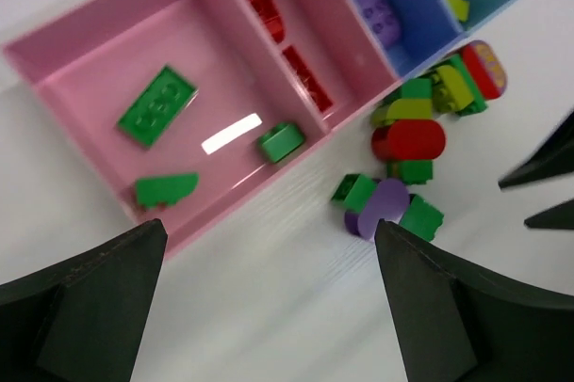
**Question:** Which direction, right or left in the image, do you nudge the green block near (165, 97) to move it nearer the green brick near (423, 219)?
**Answer:** right

**Question:** Which edge of the image, right or left, should be trimmed inward to remove the green brick near (423, 219) while keeping the lime-green lego near (165, 190)?
**Answer:** right

